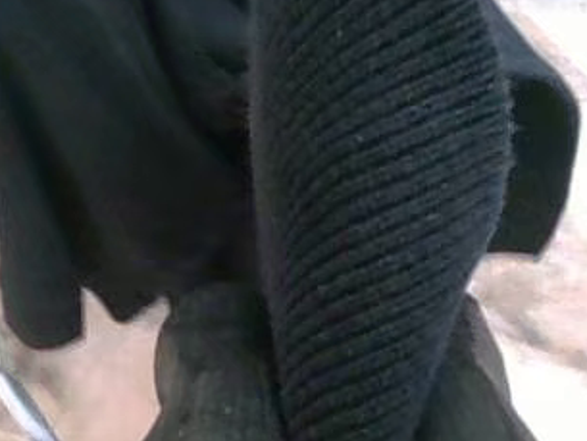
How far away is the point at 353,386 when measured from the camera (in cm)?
6.2

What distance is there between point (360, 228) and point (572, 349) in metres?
0.904

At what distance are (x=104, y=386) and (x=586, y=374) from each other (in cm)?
55.2

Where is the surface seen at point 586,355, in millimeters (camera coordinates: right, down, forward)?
(334, 155, 890)

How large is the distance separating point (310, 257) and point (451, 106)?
0.016 meters

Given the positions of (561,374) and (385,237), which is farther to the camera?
(561,374)

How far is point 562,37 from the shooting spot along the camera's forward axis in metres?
1.266

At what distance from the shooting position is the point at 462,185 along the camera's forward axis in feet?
0.209

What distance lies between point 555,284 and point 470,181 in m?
0.946

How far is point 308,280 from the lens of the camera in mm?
63

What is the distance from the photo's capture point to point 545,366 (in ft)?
2.894

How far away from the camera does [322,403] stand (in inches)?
2.43

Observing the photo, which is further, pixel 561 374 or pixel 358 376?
pixel 561 374

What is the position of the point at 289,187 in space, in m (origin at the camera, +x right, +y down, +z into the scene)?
(0.000, -0.003, 0.066)

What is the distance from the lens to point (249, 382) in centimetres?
6.7

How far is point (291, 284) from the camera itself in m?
0.064

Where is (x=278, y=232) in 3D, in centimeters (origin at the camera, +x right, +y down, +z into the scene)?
(-0.1, 0.1, 6.6)

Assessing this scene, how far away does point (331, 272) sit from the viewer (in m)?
0.063

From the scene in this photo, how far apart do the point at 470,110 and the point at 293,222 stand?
1.7cm
